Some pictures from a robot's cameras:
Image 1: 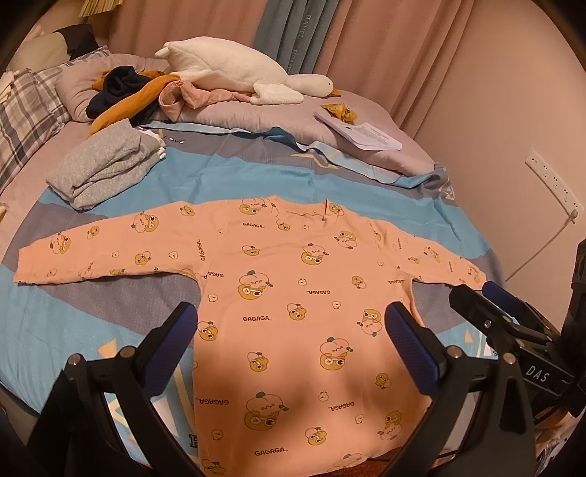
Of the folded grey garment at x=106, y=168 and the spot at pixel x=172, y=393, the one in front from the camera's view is the spot at pixel x=172, y=393.
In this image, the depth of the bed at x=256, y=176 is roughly 0.45 meters.
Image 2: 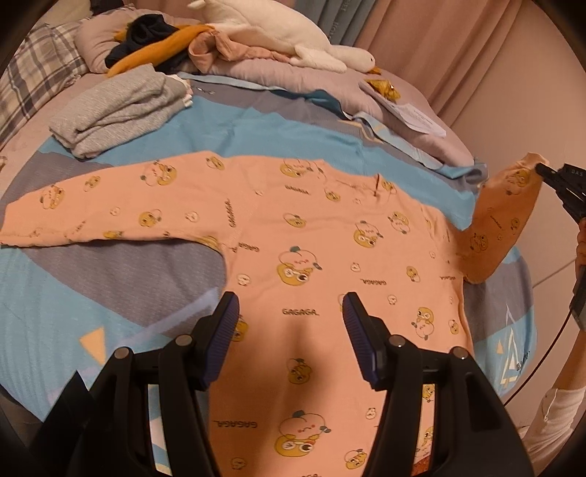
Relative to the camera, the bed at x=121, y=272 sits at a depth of 0.16 meters.
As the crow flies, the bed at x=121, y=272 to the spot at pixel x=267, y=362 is 0.15 meters.
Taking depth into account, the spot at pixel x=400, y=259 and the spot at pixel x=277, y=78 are 0.50 meters apart.
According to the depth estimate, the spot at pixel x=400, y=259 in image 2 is 0.28 meters from the camera.
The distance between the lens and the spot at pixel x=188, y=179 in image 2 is 0.24 meters.
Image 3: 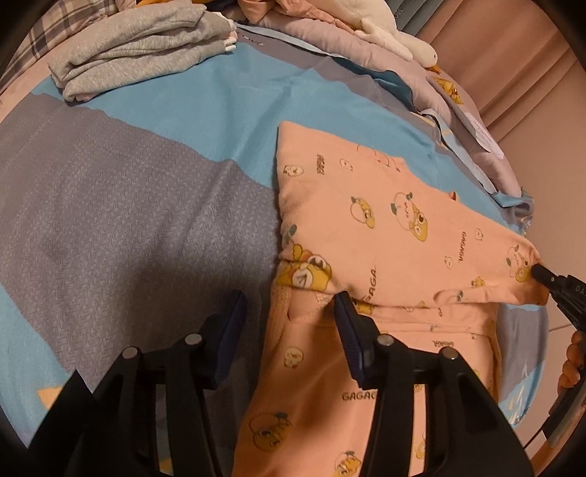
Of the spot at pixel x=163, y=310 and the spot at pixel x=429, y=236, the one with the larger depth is the spot at pixel x=429, y=236.
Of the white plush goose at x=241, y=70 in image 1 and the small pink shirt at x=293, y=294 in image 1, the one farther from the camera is the white plush goose.
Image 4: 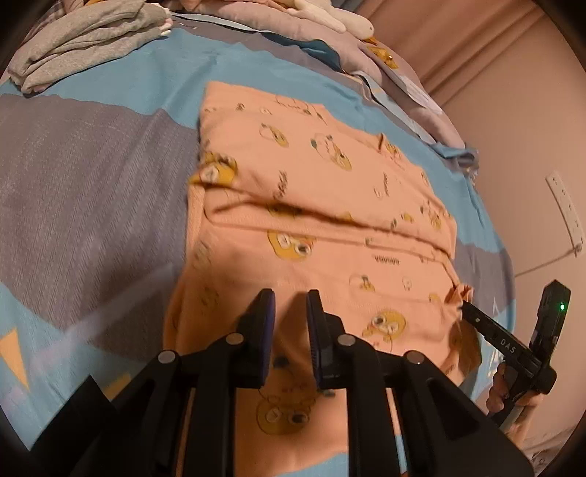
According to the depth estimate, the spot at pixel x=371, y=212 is 0.18 meters from the camera.
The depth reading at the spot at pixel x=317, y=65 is 0.32 meters.
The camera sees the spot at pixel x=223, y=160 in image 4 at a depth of 0.11 meters.
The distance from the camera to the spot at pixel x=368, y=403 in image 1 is 0.22 meters.
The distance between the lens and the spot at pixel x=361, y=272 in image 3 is 0.12 meters.
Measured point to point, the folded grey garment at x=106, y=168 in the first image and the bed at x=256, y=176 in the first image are 0.31 meters apart.
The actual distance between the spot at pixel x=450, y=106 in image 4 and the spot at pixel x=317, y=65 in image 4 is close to 1.46 meters.
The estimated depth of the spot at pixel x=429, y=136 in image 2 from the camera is 0.54 meters.
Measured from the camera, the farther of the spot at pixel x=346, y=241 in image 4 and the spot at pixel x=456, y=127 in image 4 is the spot at pixel x=456, y=127 in image 4.
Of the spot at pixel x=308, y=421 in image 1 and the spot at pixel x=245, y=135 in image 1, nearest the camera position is the spot at pixel x=308, y=421 in image 1.
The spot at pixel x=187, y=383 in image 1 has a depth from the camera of 0.18 meters.
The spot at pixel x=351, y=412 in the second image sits 0.15 meters from the camera.
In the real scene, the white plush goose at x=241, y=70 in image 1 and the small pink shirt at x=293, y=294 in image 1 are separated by 0.72 meters, point to point.
